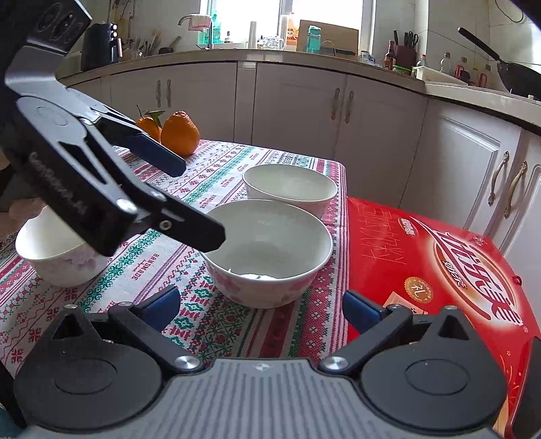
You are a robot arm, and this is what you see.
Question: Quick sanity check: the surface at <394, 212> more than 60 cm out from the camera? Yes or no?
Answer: no

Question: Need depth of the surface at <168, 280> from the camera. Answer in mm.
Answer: roughly 214 mm

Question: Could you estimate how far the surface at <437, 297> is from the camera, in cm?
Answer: roughly 23.0 cm

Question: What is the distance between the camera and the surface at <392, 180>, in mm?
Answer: roughly 1049 mm

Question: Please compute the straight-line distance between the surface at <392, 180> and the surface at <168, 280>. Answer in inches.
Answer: roughly 44.1 in

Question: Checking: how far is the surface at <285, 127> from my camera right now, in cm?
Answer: roughly 103.7 cm

